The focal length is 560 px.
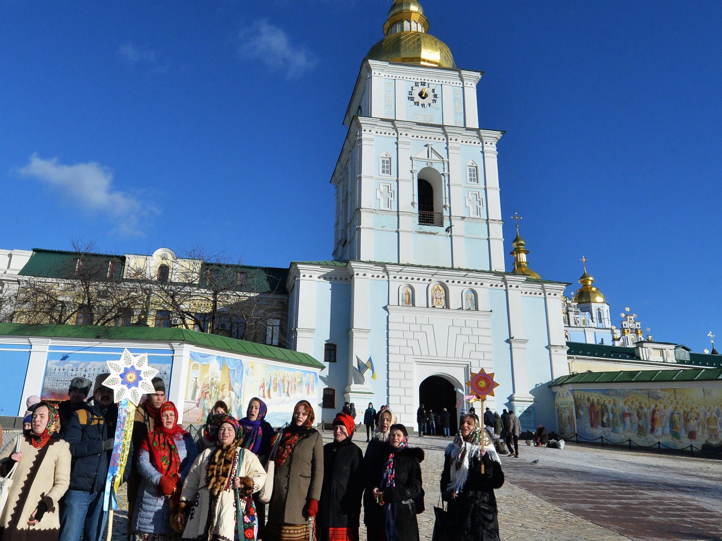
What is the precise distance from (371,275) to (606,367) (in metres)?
22.9

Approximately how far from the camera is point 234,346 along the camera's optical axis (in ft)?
68.7

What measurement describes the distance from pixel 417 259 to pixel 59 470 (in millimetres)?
27518

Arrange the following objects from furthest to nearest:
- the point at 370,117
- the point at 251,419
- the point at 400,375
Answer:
the point at 370,117
the point at 400,375
the point at 251,419

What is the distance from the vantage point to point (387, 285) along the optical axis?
97.3 feet

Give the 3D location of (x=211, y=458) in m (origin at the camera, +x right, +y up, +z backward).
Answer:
(-1.23, -1.57, -4.71)

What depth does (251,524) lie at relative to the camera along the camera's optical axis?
475cm

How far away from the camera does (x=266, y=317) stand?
110 feet

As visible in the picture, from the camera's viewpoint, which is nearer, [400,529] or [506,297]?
[400,529]

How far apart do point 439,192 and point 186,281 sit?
1648cm

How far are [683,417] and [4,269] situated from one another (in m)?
42.3

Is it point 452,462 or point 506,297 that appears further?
point 506,297

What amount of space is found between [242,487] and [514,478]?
379 inches

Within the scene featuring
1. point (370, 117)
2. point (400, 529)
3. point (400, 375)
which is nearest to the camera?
point (400, 529)

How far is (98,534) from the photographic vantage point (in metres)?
4.78

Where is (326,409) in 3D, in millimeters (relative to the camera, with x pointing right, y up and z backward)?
(-1648, -6887, -27718)

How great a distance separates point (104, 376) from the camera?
564cm

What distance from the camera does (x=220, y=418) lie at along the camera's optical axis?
507 centimetres

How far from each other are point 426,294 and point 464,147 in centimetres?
1013

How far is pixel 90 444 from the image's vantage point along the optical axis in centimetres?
471

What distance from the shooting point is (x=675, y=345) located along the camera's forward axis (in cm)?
5836

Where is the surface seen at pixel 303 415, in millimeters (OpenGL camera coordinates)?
(-514, -1315, -5074)

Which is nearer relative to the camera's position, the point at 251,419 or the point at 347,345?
the point at 251,419
